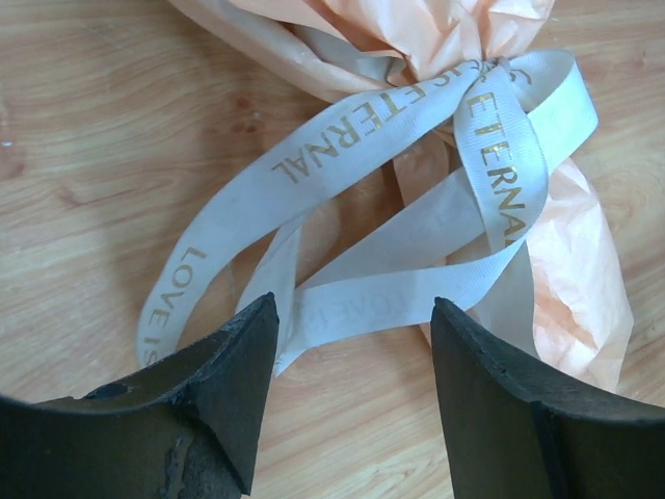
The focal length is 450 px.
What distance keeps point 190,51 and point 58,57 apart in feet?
0.157

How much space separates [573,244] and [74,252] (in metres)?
0.195

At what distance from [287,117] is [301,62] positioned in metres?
0.068

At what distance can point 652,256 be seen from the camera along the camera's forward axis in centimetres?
30.4

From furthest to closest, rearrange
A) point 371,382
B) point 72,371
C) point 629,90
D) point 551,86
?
point 629,90 → point 371,382 → point 72,371 → point 551,86

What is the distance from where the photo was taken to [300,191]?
163 mm

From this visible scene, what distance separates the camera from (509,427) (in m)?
0.074

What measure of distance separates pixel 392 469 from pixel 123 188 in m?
0.185

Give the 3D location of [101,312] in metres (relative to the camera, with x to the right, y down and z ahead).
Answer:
(-0.090, 0.025, 0.179)

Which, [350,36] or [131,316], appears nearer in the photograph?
[350,36]

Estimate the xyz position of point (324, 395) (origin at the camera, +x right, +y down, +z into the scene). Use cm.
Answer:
(-0.3, 7.0, 21.5)

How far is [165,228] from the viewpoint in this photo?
0.615 feet

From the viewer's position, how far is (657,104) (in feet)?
0.995

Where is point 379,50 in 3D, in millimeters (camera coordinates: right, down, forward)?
(16, -66, 150)

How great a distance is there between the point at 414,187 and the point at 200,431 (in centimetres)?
14.5

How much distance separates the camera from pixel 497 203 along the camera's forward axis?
0.155 meters

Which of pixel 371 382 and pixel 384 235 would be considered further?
pixel 371 382

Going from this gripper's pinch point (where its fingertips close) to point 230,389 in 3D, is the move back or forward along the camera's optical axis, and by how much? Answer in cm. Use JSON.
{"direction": "back", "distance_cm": 5.5}

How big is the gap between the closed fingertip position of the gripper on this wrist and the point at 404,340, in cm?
9.1

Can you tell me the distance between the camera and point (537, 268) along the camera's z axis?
0.578 ft

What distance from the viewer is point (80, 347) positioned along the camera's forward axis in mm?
177

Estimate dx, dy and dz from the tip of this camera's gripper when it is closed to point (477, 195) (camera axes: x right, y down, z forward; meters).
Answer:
(0.044, -0.038, 0.006)

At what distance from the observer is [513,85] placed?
0.501 ft

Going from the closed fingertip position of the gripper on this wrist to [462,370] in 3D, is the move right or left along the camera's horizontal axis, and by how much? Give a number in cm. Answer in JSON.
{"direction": "right", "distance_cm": 2.4}

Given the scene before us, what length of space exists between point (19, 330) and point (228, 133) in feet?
0.358

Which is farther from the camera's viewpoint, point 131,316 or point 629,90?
point 629,90

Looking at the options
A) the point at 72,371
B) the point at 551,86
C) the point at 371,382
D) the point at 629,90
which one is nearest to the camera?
the point at 551,86
